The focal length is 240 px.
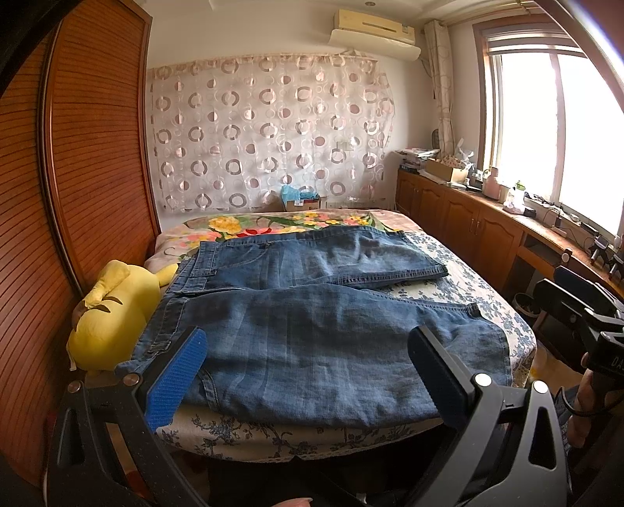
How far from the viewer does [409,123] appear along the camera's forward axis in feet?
6.297

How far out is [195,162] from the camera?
5.947 ft

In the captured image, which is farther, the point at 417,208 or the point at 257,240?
the point at 417,208

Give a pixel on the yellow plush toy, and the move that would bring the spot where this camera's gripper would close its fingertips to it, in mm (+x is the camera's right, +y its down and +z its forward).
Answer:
(105,323), offset (-447, 101, 253)

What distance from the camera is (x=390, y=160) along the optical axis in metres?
2.082

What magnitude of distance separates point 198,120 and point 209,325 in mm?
2016

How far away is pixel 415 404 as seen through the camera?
203mm

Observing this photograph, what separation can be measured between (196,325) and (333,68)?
7.285 ft

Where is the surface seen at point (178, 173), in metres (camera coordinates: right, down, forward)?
(-1.135, -0.799, 1.826)

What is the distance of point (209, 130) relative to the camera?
1.695 m

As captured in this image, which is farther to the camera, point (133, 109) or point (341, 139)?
point (341, 139)

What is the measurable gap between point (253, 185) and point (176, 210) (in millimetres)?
775

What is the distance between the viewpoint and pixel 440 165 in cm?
161.4

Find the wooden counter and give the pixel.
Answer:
[546, 230]

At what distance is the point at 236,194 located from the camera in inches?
79.78

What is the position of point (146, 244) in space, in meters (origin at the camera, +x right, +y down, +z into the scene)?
(-0.819, -0.096, 1.041)

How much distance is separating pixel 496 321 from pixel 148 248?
1.387m

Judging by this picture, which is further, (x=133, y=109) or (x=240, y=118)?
(x=240, y=118)

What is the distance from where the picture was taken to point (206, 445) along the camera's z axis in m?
0.191
